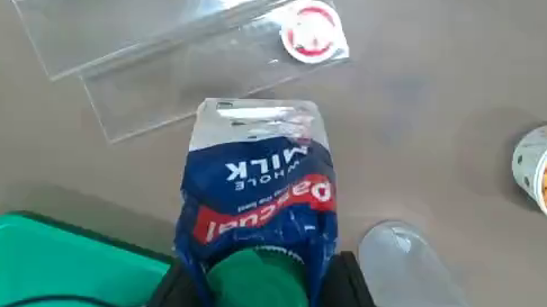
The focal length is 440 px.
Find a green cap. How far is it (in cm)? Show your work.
Position in the image: (256, 283)
Edges: (215, 305), (305, 293)
Size in the image = √((305 - 215)² + (305 - 293)²) = 91 px
True size ≈ 2.5 cm
Depth = focal length × true size / size in the image = 440 × 2.5 / 91 = 12.1 cm
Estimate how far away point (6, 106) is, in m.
0.51
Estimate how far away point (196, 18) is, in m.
0.49
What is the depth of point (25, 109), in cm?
50.8
